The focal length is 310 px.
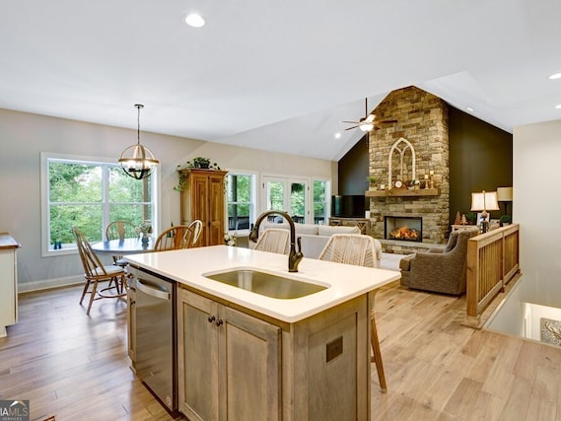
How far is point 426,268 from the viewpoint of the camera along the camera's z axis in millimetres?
4467

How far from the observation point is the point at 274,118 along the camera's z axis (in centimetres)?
493

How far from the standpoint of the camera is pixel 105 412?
1.98 meters

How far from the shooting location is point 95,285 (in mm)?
3712

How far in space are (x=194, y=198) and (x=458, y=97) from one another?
4.87m

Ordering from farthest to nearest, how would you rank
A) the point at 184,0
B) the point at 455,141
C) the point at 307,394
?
1. the point at 455,141
2. the point at 184,0
3. the point at 307,394

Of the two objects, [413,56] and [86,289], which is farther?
[86,289]

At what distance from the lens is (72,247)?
4.96 meters

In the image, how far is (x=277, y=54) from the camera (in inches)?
109

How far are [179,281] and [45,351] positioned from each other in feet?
6.55

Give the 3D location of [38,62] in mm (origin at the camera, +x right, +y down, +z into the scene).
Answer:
(-2222, -1360, 2890)

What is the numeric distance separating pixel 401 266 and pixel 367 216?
14.1ft

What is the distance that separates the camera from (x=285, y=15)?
7.07 feet

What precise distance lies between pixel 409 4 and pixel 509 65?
56.7 inches

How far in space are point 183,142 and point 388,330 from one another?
16.4 ft

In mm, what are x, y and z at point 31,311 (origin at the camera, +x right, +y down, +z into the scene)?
(-2973, 1199, 3745)

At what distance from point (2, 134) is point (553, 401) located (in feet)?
21.2

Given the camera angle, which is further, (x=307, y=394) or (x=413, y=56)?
(x=413, y=56)

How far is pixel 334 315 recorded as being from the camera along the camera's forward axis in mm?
1404

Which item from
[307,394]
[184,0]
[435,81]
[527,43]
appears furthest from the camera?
[435,81]

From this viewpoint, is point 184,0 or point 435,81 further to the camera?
point 435,81

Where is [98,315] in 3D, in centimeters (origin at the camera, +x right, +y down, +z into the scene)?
(-210, 121, 361)

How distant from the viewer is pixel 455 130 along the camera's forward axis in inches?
302
